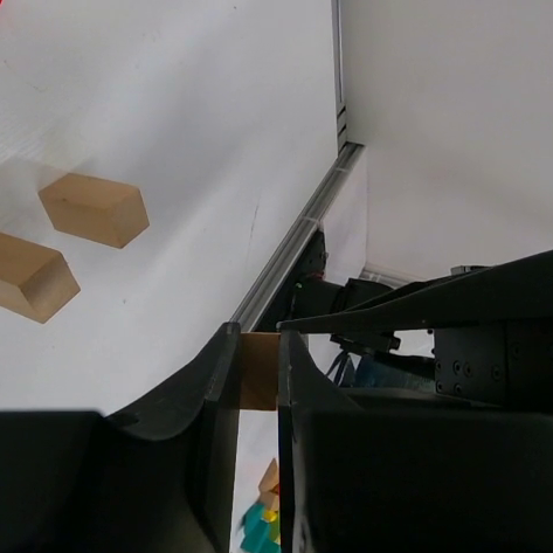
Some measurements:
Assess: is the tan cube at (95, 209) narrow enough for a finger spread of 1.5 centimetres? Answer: No.
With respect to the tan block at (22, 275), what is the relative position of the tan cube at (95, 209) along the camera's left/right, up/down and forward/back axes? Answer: 1.8 centimetres right; 3.3 centimetres up; 3.3 centimetres forward.
